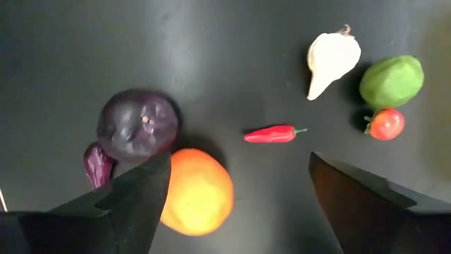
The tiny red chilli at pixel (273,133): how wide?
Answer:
~0.7 inches
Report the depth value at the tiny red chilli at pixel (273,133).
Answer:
~9.0 inches
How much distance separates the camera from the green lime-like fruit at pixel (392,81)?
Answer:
~8.0 inches
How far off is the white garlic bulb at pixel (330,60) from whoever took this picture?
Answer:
~8.0 inches
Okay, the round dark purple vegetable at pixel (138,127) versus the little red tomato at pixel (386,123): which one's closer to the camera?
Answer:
the round dark purple vegetable
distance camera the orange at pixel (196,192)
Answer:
~7.2 inches
